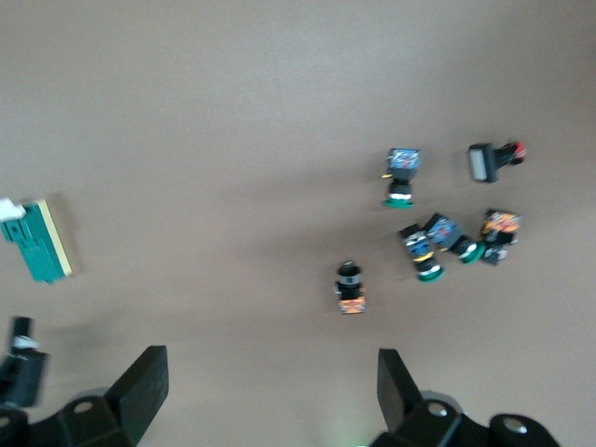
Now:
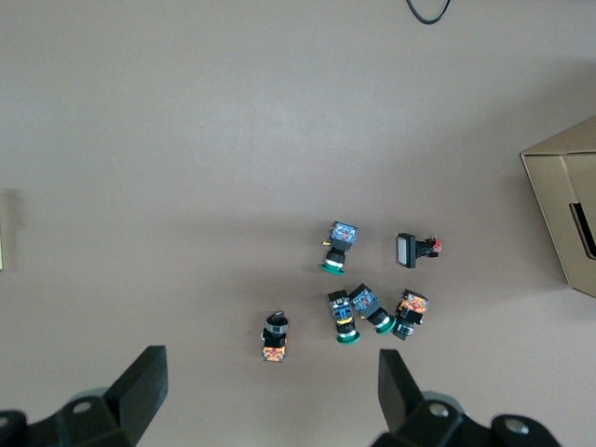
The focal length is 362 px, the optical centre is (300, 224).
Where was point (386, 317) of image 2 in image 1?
[471, 244]
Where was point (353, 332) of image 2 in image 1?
[435, 268]
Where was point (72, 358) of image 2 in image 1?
[157, 343]
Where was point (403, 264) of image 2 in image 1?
[481, 179]
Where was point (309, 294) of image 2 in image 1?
[378, 236]
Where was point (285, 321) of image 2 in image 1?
[357, 270]
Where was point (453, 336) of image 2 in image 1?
[555, 251]
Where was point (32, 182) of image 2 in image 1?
[71, 181]
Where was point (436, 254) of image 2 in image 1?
[520, 160]
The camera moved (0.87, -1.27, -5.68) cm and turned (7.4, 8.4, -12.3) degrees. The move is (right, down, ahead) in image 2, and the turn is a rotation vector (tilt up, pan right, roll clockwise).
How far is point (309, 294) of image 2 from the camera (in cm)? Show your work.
In image 1: (378, 236)
Lens distortion: small
Without the rotation = (378, 236) rotated by (-7.4, -8.4, 12.3) degrees = (316, 293)
Parallax in x = 316 - 309 = 7 px, too small to triangulate
Depth ≈ 58.1 cm
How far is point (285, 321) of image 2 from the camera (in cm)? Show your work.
In image 1: (357, 270)
Lens distortion: small
Without the rotation = (357, 270) rotated by (-7.4, -8.4, 12.3) degrees = (288, 323)
Parallax in x = 288 - 285 = 3 px, too small to triangulate
Depth ≈ 56.9 cm
